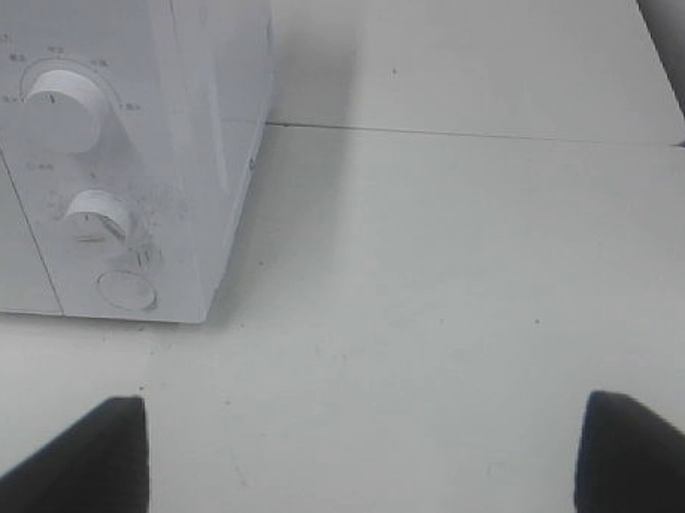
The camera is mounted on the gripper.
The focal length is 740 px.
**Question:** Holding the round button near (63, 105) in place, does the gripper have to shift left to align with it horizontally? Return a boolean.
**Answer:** True

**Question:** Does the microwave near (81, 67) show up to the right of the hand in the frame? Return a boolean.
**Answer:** False

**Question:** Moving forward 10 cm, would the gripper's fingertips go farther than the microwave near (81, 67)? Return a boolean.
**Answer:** False

